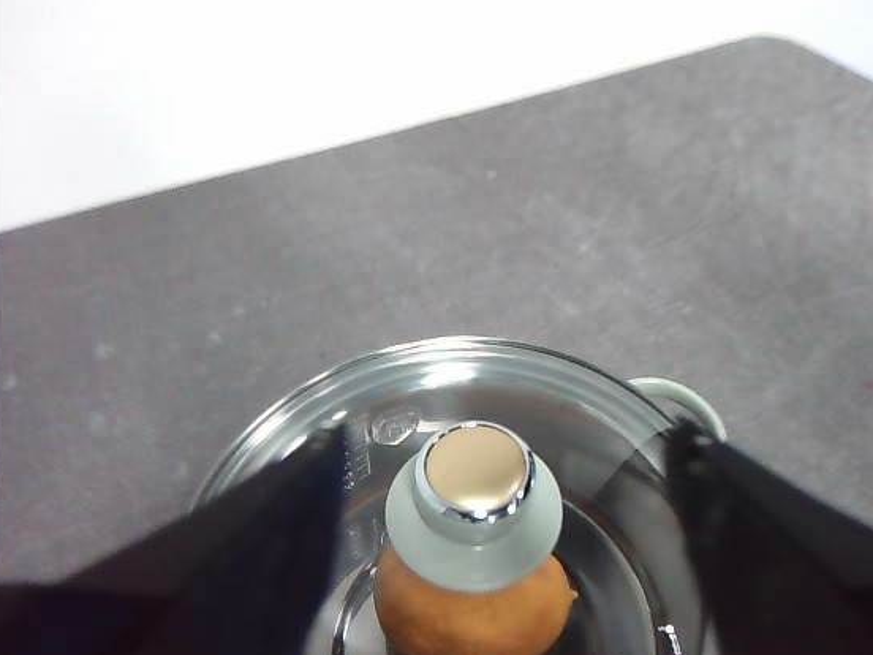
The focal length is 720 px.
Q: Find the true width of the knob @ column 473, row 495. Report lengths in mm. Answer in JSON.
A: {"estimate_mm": 63}
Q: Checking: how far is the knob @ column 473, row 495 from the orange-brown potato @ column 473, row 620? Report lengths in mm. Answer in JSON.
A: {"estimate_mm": 70}
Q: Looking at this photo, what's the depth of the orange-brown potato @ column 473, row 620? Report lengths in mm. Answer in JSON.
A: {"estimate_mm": 300}
